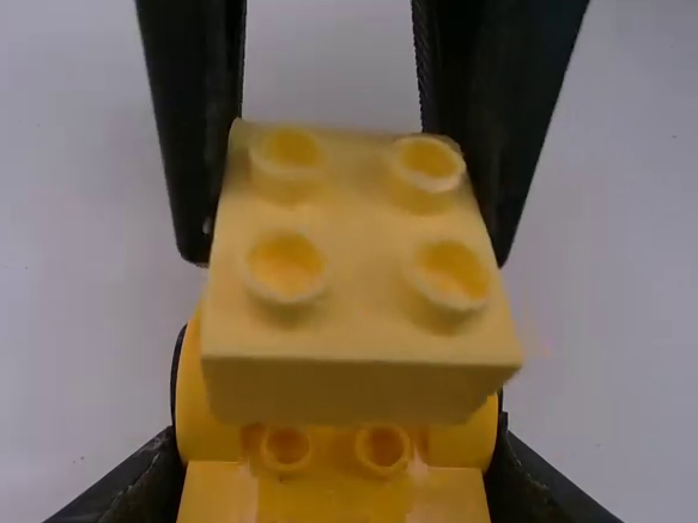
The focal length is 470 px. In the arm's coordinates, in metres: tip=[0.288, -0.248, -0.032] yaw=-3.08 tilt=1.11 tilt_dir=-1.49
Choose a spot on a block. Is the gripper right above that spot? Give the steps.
Block: pixel (357, 275)
Going straight down, the gripper lands at: (327, 455)
Gap right in the image: about 0.006 m
Gap up in the image: about 0.002 m
Image right, in the arm's axes = (cos(yaw), sin(yaw)) = (cos(-3.08), sin(-3.08)) = (-0.998, -0.062)
Image up, in the arm's axes = (-sin(yaw), cos(yaw)) = (0.062, -0.998)
Move = gap right * image right + gap up * image up = 0.006 * (-0.998, -0.062) + 0.002 * (0.062, -0.998) = (-0.006, -0.002) m
New position = tip + move = (0.288, -0.248) + (-0.006, -0.002) = (0.282, -0.250) m
Distance to move = sqrt((-0.006)^2 + (-0.002)^2) = 0.006 m
Lined up (within 0.02 m)? 0.006 < 0.02, so yes
